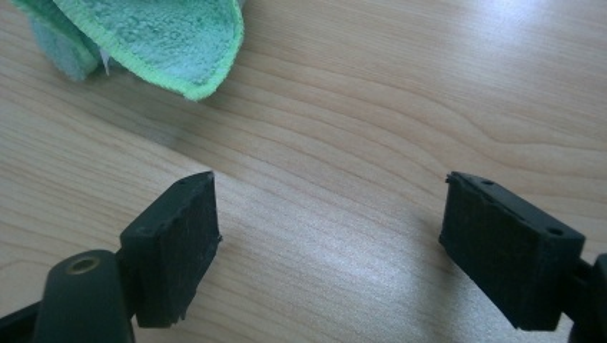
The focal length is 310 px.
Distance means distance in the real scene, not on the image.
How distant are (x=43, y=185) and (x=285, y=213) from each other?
0.097 m

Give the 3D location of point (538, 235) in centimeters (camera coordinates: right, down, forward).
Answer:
(4.6, 1.2, 6.0)

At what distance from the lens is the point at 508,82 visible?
14.0 cm

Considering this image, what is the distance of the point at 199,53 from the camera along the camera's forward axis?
0.124 metres

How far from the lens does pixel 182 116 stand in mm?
137

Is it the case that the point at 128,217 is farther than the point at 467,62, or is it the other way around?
the point at 467,62

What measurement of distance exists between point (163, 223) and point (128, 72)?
0.403 ft

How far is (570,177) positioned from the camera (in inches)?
4.50

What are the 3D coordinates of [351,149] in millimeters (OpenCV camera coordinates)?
(20, -9, 125)

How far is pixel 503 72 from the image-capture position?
0.470ft

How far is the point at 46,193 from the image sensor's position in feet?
0.394

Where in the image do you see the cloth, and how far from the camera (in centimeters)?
(151, 39), 12.3 centimeters

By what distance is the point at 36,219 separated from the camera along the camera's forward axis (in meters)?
0.114

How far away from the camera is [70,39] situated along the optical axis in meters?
0.137

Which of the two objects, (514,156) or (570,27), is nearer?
(514,156)

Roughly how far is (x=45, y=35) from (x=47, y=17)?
0.018 meters

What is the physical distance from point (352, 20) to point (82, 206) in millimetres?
154
